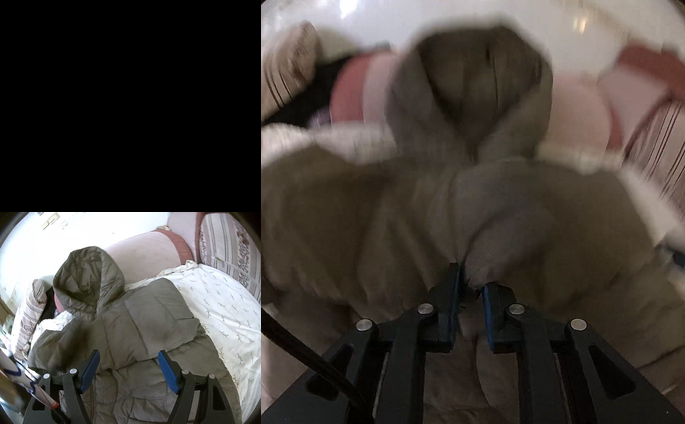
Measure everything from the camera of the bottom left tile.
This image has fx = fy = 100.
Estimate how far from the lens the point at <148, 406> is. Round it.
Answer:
12 cm
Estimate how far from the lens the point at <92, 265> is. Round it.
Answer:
31 cm
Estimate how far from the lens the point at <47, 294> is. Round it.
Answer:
51 cm
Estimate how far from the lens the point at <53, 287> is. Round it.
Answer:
28 cm
